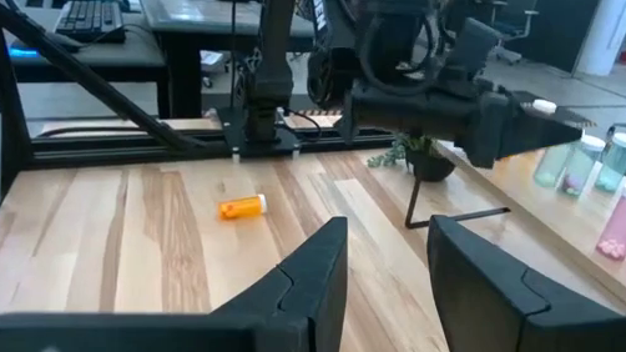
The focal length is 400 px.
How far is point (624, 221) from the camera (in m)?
0.323
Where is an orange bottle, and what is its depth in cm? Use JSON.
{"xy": [250, 206], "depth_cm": 56.4}
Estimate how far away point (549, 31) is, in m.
5.379
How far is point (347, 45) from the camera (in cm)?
42.9
